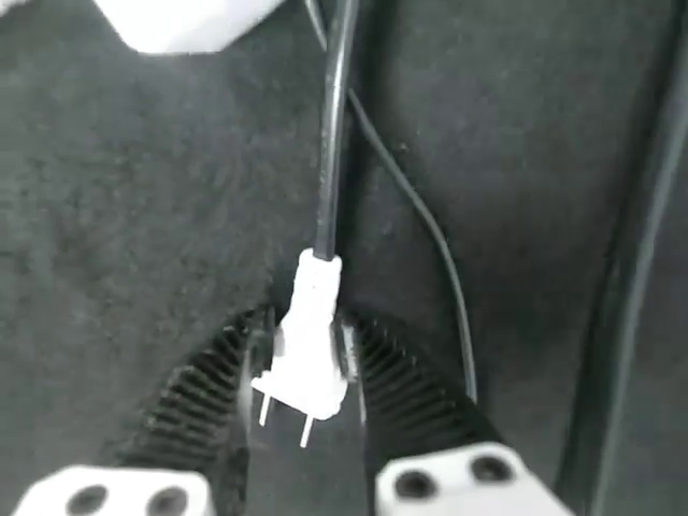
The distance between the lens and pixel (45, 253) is 4.6 inches.
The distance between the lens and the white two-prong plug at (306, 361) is 4.7 inches.
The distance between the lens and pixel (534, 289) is 4.5 inches.
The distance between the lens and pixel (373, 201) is 4.2 inches.
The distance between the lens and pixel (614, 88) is 3.7 inches.
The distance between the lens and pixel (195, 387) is 3.7 inches.
